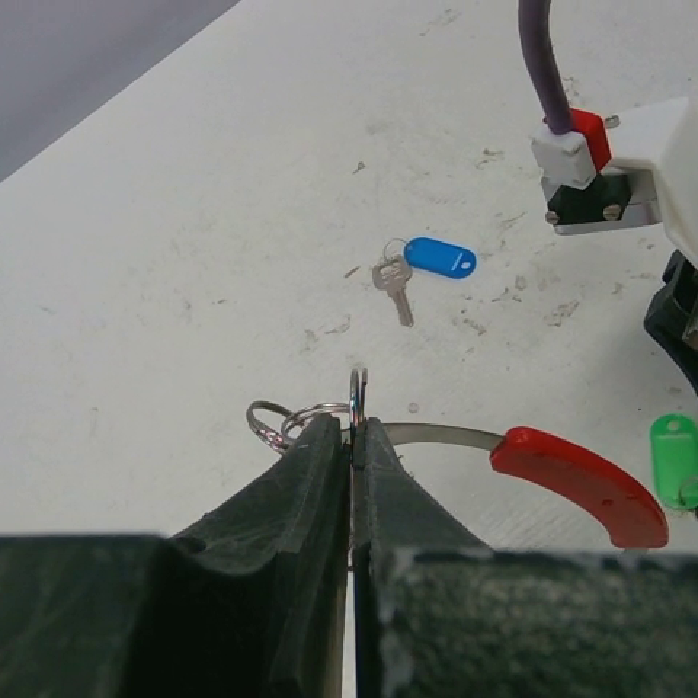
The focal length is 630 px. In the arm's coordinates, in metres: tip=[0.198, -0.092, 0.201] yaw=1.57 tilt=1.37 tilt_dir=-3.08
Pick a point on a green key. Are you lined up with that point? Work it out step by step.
Green key: pixel (676, 447)
Going straight down, the gripper lands at: (473, 564)
Error right in the image ≈ 0.105 m
Error up in the image ≈ 0.051 m
Image right, in the arm's axes = (cos(yaw), sin(yaw)) = (cos(1.57), sin(1.57)) = (0.001, 1.000)
Image up, in the arm's axes = (-sin(yaw), cos(yaw)) = (-1.000, 0.001)
Move = error right × image right + error up × image up = 0.105 × (0.001, 1.000) + 0.051 × (-1.000, 0.001) = (-0.051, 0.105) m
New position = tip + move = (0.198, -0.092) + (-0.051, 0.105) = (0.147, 0.013) m
Distance to move = √((-0.051)² + 0.105²) = 0.117 m
Lined up (within 0.02 m)? 0.117 ≥ 0.02, so no
